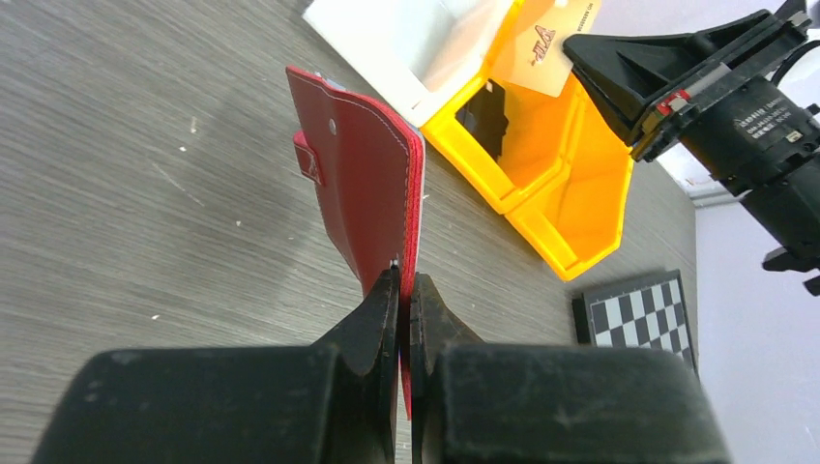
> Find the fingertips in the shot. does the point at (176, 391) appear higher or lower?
lower
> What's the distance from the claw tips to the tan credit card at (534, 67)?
23 centimetres
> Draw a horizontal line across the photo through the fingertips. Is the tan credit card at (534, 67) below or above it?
above
